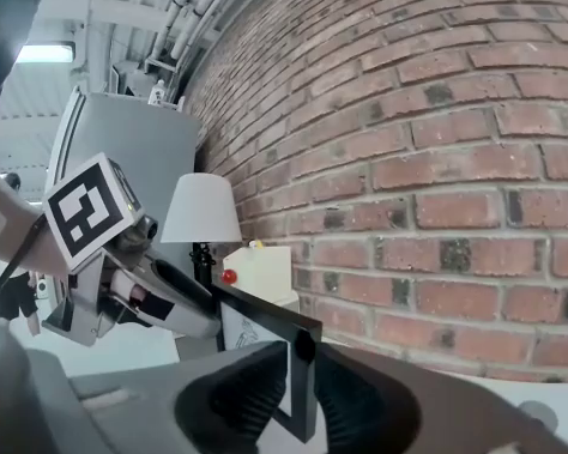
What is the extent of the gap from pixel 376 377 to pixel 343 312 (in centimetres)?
25.5

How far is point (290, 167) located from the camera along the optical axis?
40.0cm

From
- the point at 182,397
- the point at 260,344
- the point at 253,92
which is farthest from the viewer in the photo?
the point at 253,92

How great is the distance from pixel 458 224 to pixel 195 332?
1.029 feet

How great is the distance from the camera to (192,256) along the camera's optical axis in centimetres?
47.6

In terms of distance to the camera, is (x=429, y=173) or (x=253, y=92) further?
(x=253, y=92)

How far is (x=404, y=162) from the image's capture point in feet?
0.745

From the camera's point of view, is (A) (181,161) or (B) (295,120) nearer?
(B) (295,120)

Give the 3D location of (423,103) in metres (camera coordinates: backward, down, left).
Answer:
(-0.203, -0.193, -0.199)

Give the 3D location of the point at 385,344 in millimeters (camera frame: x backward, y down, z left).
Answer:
(-222, 183, -159)

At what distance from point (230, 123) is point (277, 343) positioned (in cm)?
75.0

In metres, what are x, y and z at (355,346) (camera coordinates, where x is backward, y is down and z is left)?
(-0.258, 0.208, -0.123)

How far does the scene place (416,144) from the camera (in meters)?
0.214

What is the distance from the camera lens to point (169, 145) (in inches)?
25.99

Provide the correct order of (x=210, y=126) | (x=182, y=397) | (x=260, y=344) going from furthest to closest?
(x=210, y=126) > (x=260, y=344) > (x=182, y=397)

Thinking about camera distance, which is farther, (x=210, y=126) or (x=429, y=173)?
(x=210, y=126)

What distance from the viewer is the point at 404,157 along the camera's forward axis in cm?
22.7

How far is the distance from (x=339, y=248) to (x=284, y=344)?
0.741 feet

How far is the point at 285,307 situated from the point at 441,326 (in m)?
0.267

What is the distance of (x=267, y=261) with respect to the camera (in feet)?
1.051

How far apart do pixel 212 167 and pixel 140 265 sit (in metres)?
0.701

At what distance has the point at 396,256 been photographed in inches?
9.02

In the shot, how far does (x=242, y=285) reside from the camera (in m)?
0.314
